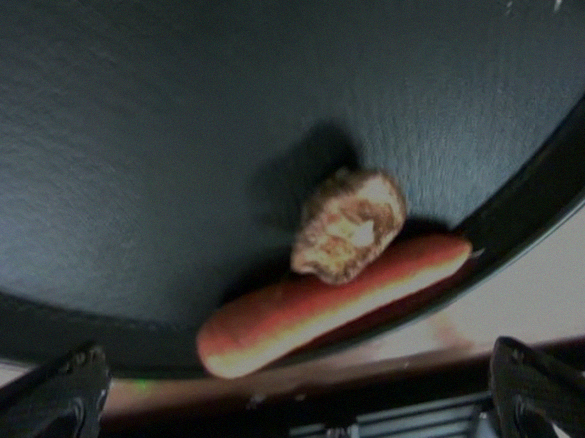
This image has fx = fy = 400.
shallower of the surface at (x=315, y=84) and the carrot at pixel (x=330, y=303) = the surface at (x=315, y=84)
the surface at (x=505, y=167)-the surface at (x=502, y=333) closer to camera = the surface at (x=505, y=167)
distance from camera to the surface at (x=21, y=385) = 3 inches
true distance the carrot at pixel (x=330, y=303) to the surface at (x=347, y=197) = 2 inches
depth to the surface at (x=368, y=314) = 8 inches
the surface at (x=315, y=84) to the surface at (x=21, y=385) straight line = 5 inches
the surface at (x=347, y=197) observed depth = 6 inches
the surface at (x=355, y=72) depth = 6 inches
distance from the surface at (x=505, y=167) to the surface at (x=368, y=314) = 4 inches
